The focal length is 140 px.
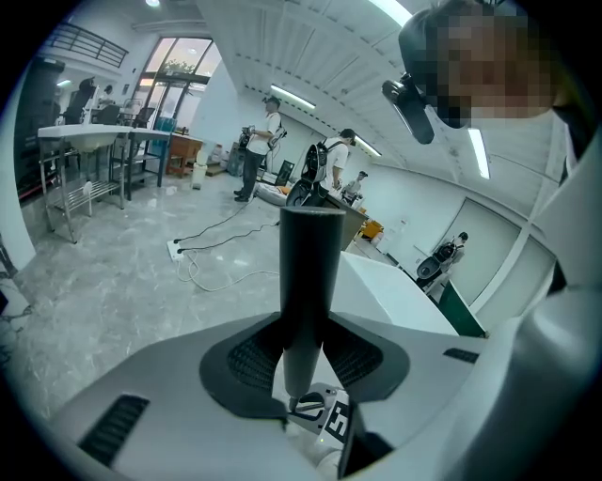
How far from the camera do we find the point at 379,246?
4.023 meters

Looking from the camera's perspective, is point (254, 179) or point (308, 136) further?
point (308, 136)

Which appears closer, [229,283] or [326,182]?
[229,283]

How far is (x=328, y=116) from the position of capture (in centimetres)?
353.5

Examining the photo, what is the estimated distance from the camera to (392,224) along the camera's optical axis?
3.895m

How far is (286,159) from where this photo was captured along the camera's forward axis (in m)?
4.805

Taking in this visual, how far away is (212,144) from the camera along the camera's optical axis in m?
3.804

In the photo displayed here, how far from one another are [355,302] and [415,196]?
180.99 inches

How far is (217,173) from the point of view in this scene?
3.306 metres

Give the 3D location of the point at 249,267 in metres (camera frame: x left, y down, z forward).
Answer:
(0.434, 0.204, 1.157)

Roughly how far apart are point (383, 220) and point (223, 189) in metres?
4.727

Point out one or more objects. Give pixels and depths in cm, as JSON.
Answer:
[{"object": "power strip", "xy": [173, 247], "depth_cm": 90.3}]

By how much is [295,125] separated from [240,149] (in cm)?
224.2

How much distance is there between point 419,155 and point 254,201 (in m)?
4.419

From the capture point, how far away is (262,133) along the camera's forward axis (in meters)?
1.808

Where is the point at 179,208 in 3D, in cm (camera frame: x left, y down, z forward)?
(142.4, -41.3, 134.2)

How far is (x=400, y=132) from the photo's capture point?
2.481 metres

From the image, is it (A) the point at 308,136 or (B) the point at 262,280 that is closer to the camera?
(B) the point at 262,280
